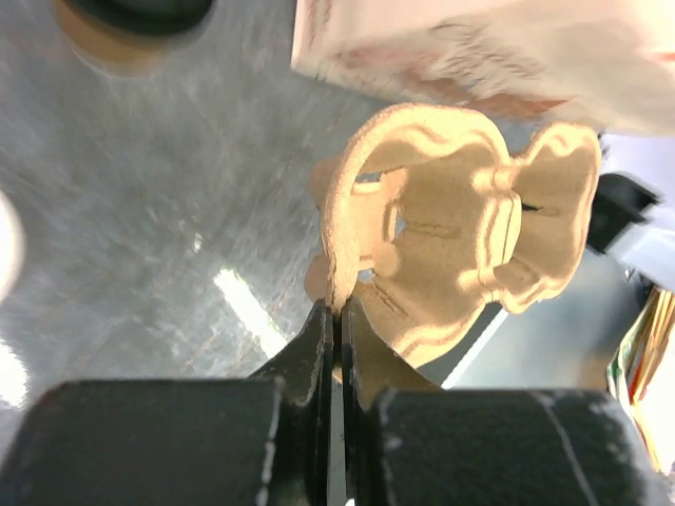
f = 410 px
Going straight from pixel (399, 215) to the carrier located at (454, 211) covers 2.7cm.
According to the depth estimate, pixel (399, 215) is 20.4cm from the camera.
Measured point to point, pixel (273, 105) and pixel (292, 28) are 7.7cm apart.
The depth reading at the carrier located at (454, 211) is 19.2cm.
